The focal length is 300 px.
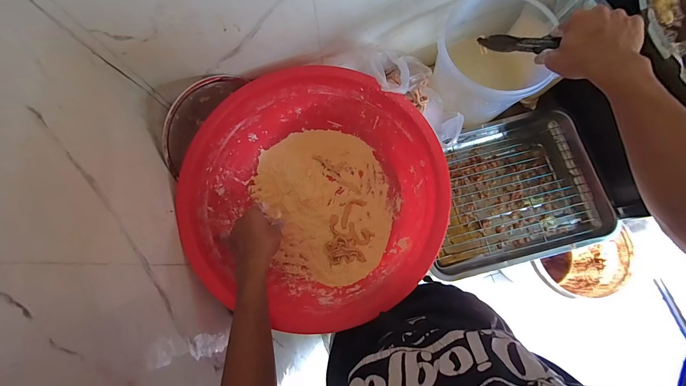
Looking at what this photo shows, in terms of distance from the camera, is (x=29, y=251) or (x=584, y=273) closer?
(x=29, y=251)

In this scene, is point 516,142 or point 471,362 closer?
point 471,362

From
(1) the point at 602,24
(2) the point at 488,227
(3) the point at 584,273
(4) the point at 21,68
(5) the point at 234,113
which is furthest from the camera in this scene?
(3) the point at 584,273

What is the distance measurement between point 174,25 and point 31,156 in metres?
0.247

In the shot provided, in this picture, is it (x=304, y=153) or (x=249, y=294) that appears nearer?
(x=249, y=294)

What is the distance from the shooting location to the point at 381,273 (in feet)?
1.821

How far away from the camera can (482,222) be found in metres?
0.629

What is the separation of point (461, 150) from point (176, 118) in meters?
0.574

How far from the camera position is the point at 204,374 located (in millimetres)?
435

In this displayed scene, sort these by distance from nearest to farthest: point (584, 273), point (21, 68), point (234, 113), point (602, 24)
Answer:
point (21, 68) → point (602, 24) → point (234, 113) → point (584, 273)

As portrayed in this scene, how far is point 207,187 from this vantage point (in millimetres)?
543

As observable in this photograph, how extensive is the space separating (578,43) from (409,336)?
0.427 metres

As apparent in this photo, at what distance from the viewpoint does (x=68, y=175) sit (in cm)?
31.9

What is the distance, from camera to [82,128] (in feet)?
1.172

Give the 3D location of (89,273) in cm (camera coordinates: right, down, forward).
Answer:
(-26.1, 8.3, 30.9)

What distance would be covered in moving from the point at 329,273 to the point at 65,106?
46.5cm

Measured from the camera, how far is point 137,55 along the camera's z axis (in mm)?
450

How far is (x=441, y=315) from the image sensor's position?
42.3cm

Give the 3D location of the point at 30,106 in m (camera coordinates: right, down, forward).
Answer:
(-0.312, -0.086, 0.299)

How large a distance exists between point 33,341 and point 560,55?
2.100 ft

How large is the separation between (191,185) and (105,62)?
0.690ft

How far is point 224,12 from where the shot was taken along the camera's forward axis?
0.428 metres

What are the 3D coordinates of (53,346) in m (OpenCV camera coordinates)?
(-0.244, 0.129, 0.253)
